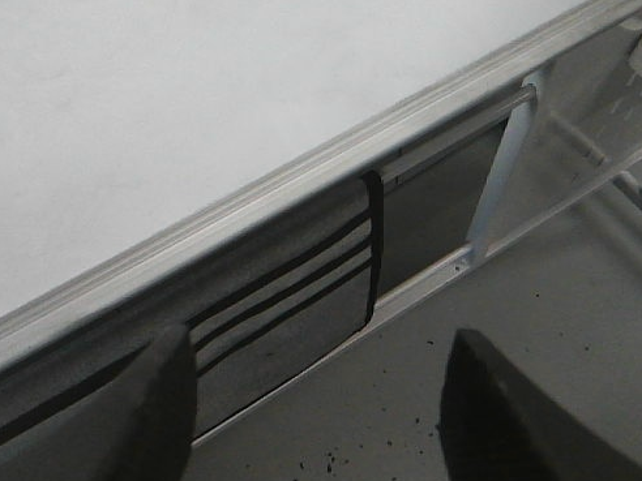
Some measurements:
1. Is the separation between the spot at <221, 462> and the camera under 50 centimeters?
No
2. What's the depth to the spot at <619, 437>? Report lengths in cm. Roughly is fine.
That's 105 centimeters.
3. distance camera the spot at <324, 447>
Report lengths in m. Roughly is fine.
Roughly 1.05 meters.
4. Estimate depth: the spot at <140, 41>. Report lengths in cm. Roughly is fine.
The depth is 24 centimeters.
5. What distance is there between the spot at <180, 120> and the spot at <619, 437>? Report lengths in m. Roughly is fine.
Roughly 1.01 meters in a straight line.
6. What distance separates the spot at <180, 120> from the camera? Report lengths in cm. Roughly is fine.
About 26 centimeters from the camera.
